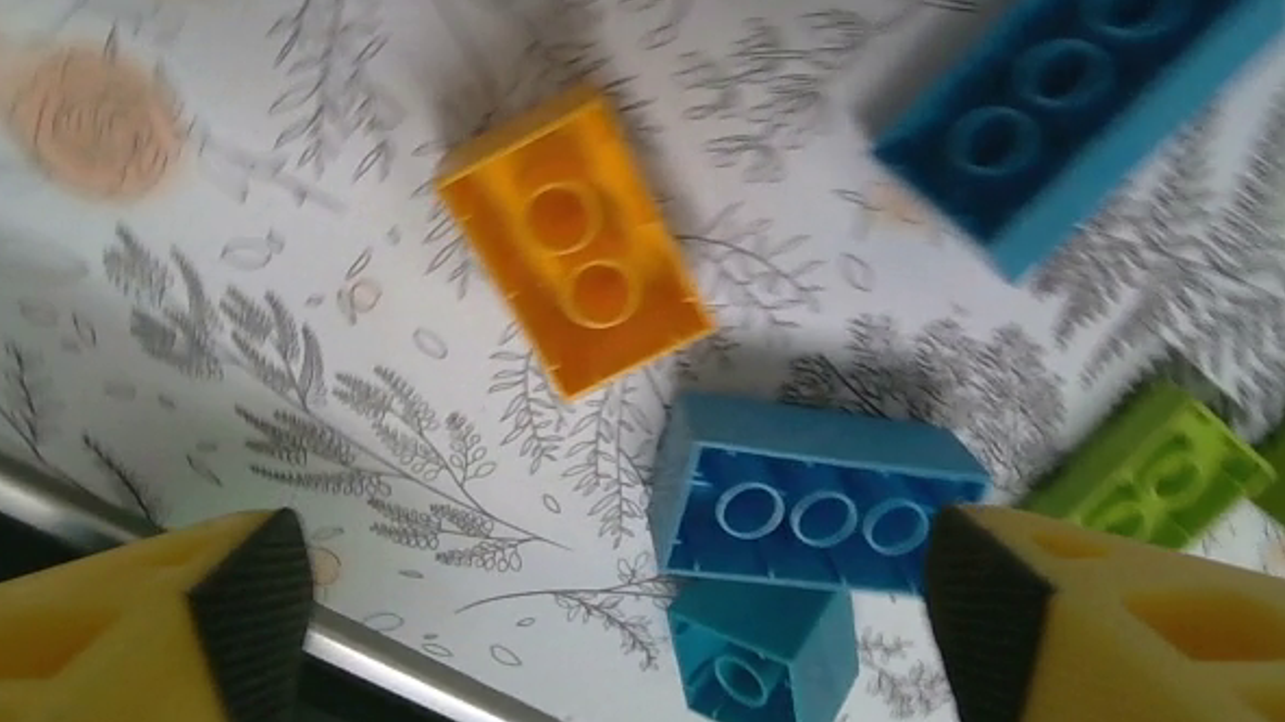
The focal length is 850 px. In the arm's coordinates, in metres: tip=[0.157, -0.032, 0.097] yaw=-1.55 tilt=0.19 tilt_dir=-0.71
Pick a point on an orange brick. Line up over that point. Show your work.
Orange brick: at (572, 242)
Spot straight below the gripper: (568, 324)
Offset right in the picture ≈ 0.001 m
Offset up in the picture ≈ 0.016 m
Picture right, in the arm's axes = (cos(yaw), sin(yaw)) = (cos(-1.55), sin(-1.55)) = (0.021, -1.000)
Picture up, in the arm's axes = (-sin(yaw), cos(yaw)) = (1.000, 0.021)
Move = offset right · picture right + offset up · picture up = 0.001 · (0.021, -1.000) + 0.016 · (1.000, 0.021) = (0.016, -0.001) m
Target = tip + move = (0.157, -0.032) + (0.016, -0.001) = (0.173, -0.033) m
Length of the move = √(0.016² + (-0.001)²) = 0.016 m
Lined up before the move (within 0.02 m)? 0.016 < 0.02, so yes
